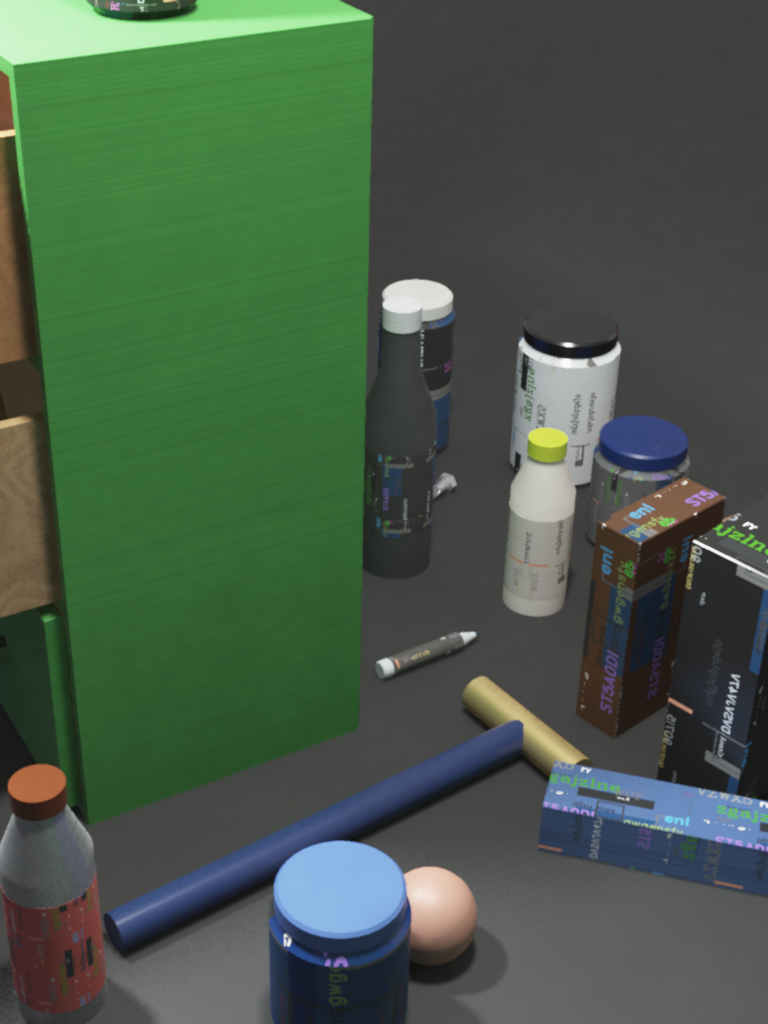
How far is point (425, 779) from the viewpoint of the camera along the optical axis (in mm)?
1049

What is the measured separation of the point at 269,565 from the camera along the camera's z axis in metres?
1.01

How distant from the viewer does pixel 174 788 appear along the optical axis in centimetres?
106.1

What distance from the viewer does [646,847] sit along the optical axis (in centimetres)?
100.1

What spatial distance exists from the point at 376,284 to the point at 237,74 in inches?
37.84

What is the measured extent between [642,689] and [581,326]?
383 mm

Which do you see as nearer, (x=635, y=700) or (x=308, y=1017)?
(x=308, y=1017)

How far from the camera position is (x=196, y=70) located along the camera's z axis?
2.702 ft

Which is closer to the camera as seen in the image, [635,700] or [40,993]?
[40,993]

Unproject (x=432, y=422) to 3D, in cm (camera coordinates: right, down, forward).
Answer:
(3.8, -7.0, 123.0)

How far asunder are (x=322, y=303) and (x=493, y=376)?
68.7 centimetres

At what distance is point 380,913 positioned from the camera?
84.2 centimetres

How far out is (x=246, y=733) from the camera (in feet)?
3.51

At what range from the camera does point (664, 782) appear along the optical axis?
102.8 cm

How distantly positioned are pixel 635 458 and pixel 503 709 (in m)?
0.27

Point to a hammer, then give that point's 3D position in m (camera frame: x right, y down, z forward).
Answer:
(350,814), at (-0.022, 0.195, 1.018)

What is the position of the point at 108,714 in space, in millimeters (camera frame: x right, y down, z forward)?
(-175, 129, 1000)

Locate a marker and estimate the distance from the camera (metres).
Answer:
[423,654], 1.184 metres
